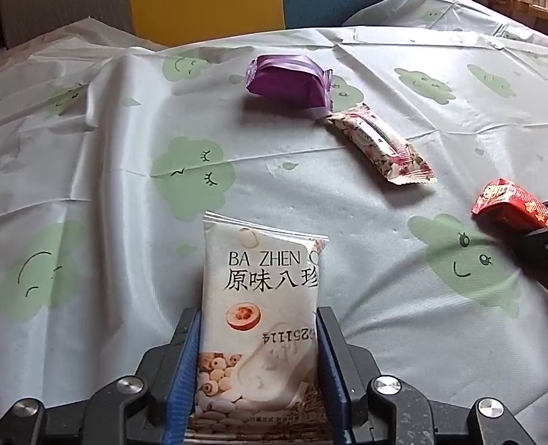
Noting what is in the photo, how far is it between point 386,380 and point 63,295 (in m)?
0.139

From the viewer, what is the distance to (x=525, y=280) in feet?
0.445

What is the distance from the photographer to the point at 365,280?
14.1 centimetres

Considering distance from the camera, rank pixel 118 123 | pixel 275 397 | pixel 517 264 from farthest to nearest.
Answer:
pixel 118 123, pixel 517 264, pixel 275 397

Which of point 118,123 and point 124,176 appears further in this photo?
point 118,123

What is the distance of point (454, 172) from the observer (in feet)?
0.625

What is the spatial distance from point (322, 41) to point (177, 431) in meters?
0.362

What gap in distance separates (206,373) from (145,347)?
3.2 centimetres

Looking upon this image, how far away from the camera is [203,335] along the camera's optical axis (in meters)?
0.108

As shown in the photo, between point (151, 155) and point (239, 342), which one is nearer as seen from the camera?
point (239, 342)

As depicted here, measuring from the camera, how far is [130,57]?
27.4 cm

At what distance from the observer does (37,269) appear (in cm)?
14.8

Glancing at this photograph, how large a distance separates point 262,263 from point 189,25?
844mm

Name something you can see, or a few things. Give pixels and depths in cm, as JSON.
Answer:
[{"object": "purple packet", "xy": [287, 82], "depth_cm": 22.4}, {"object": "red packet", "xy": [512, 205], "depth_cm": 15.1}, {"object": "floral packet", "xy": [380, 144], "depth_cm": 18.7}, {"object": "tablecloth", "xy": [142, 123], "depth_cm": 21.5}, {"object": "white snack packet", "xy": [261, 283], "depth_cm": 11.9}]

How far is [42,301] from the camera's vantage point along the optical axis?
5.34 inches

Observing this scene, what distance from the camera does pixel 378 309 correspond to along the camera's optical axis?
13.1cm

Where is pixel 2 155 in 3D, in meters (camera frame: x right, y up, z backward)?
(-0.220, 0.056, -0.222)

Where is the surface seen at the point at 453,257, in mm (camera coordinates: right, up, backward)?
(83, -16, -147)
